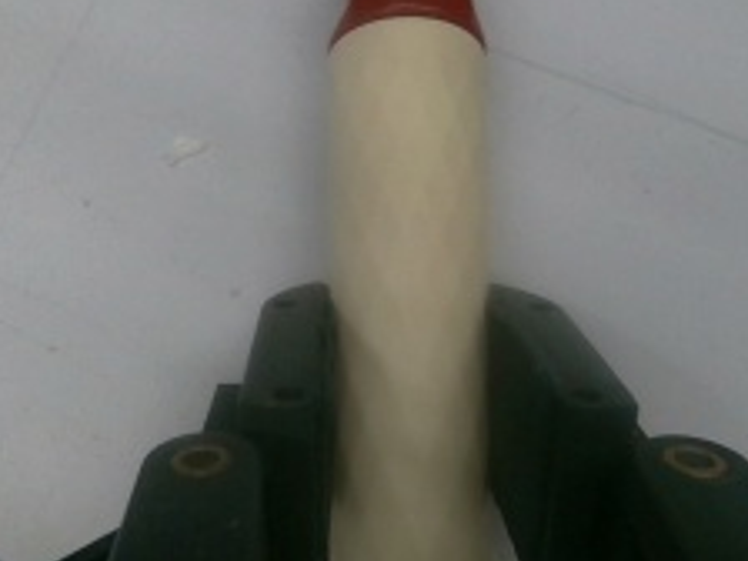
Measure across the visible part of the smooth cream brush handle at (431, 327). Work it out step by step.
Physical span ~ 1.8 cm
Edge pixels: (338, 327), (482, 327)
Span in the image = 482 - 338 = 144 px
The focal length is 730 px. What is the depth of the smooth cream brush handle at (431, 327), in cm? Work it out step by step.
Depth = focal length * physical span / span in the image = 730 * 1.8 / 144 = 9.1 cm
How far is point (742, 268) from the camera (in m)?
0.118
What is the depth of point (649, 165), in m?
0.121
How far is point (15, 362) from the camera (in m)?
0.111
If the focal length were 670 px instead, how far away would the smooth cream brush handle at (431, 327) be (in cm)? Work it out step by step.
Depth = focal length * physical span / span in the image = 670 * 1.8 / 144 = 8.4 cm
